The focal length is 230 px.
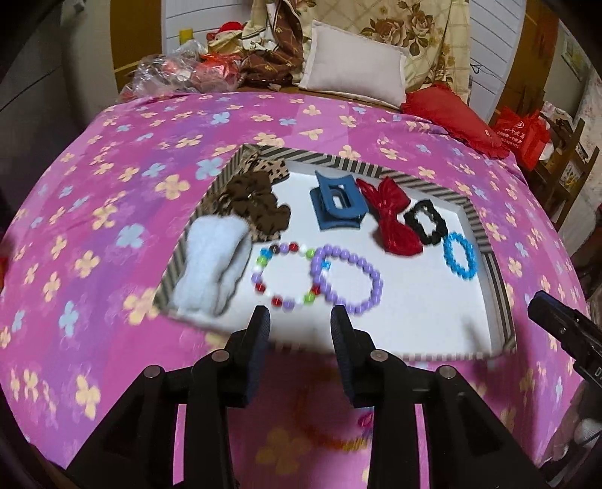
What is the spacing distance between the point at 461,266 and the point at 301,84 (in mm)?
771

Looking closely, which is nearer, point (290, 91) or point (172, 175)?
point (172, 175)

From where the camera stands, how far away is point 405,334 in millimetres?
183

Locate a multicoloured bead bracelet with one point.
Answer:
[271,274]

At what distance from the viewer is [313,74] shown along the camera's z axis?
0.644 meters

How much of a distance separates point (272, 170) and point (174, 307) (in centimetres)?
19.2

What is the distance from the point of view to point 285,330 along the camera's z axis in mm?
177

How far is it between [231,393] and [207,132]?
1.387 feet

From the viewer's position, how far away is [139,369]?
14.0 cm

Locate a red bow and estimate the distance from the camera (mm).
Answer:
[391, 216], 236 mm

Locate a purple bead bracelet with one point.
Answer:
[361,296]

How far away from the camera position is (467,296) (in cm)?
21.2

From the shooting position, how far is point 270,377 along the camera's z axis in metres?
0.156

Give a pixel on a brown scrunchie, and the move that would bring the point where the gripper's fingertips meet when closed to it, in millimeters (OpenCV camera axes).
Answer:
(260,207), offset (-40, -79, 88)

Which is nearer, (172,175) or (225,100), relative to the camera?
(172,175)

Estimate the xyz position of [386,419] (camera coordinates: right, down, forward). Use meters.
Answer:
(0.023, 0.045, 0.048)

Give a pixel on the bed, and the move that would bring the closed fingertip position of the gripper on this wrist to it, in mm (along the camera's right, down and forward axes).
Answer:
(112, 196), offset (-275, -117, 116)

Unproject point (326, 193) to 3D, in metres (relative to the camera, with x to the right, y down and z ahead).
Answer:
(0.026, -0.062, 0.234)

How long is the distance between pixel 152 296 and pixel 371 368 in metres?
0.195

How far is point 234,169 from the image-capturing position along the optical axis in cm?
25.2

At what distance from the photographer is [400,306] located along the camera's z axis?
0.200m

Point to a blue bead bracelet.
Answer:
(459,256)

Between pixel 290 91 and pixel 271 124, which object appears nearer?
pixel 271 124
